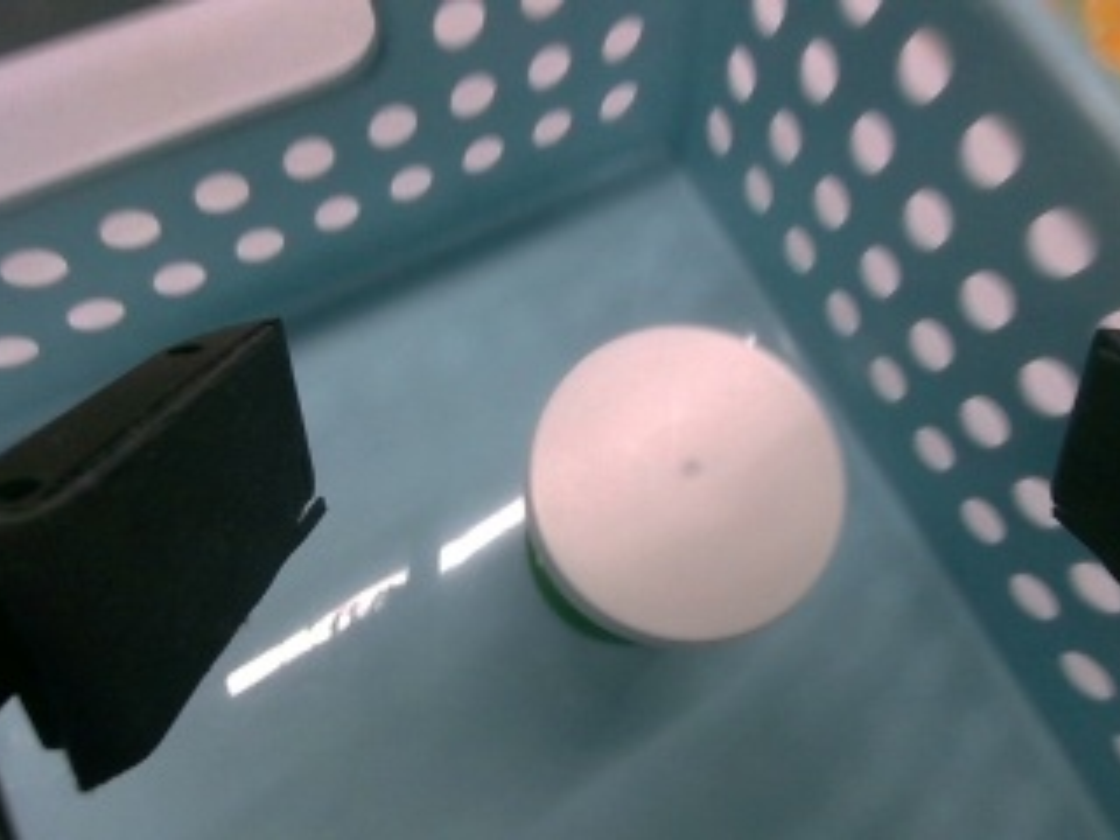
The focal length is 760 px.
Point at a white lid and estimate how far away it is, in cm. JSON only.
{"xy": [687, 481], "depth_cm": 9.5}
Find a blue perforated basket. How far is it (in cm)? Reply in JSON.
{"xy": [855, 180], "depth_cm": 12.5}
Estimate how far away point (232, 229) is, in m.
0.131
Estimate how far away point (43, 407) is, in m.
0.137
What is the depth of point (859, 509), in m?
0.153
